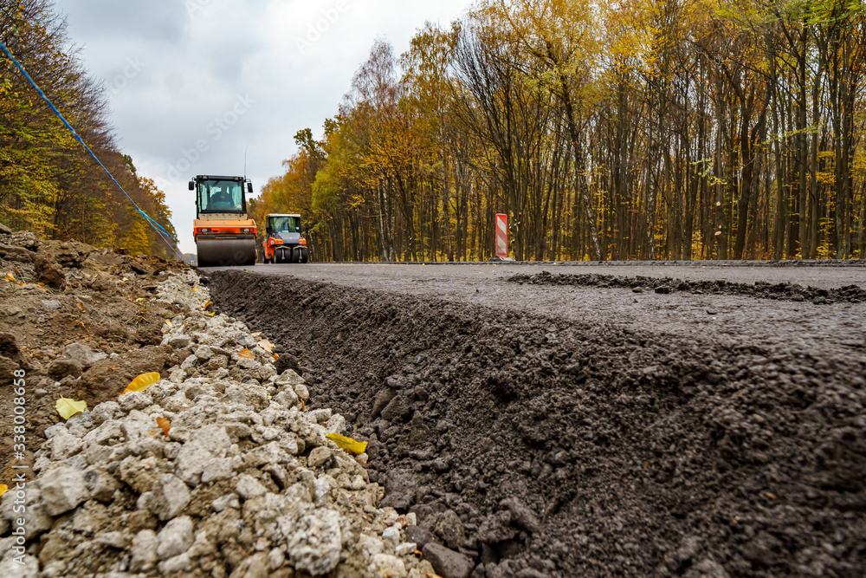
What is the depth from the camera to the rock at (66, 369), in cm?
236.3
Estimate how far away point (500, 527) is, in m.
1.462
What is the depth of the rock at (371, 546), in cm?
146.5
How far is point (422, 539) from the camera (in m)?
1.559
